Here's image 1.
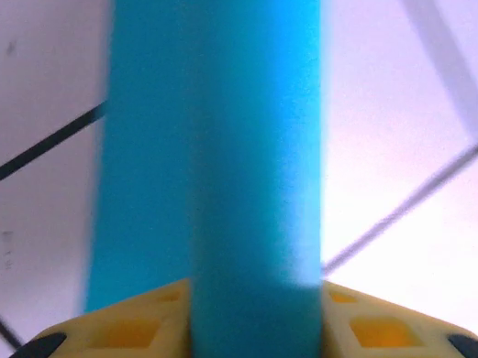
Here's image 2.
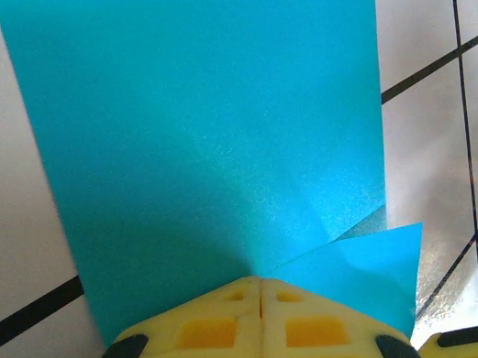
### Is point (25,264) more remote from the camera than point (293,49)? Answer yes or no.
no

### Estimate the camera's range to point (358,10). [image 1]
~14.3 centimeters

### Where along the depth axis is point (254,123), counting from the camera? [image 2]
~9.1 centimeters

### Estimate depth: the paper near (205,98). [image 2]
~8.1 centimeters

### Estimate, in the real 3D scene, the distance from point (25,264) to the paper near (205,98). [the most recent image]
~4.7 centimeters

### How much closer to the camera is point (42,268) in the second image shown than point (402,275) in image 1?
9.5 centimeters

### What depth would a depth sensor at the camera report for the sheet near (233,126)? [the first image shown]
~5.6 centimeters

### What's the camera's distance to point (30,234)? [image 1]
~12.7 centimeters

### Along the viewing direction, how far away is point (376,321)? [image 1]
~7.0 centimeters

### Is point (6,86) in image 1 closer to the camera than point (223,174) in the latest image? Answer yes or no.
no

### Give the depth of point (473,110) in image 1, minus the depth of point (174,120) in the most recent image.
8.2 centimeters

